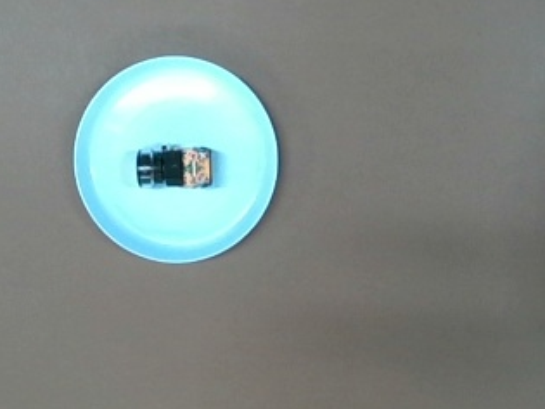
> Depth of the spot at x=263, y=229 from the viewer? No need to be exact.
About 63 centimetres.
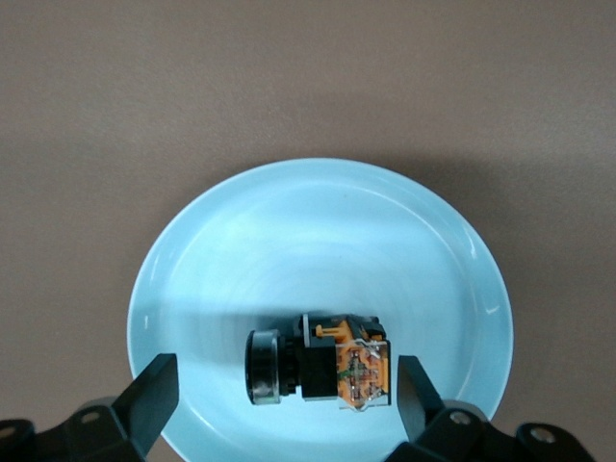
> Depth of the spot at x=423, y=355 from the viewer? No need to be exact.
About 20 centimetres.
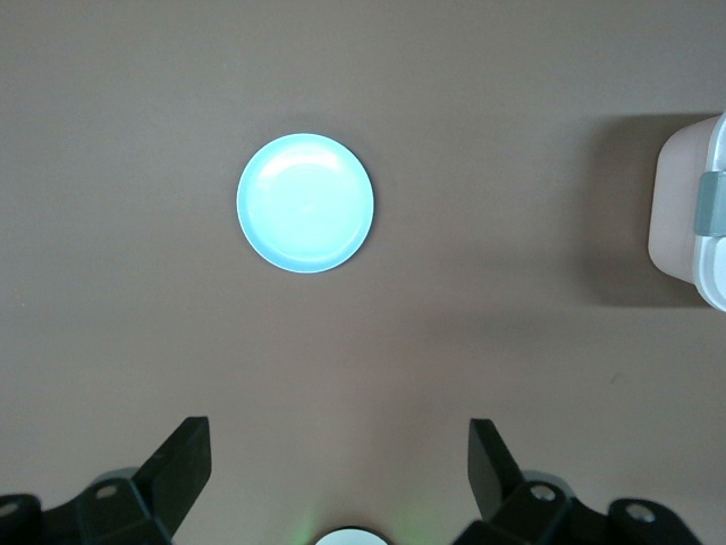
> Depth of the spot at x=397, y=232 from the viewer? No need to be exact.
About 61 centimetres.
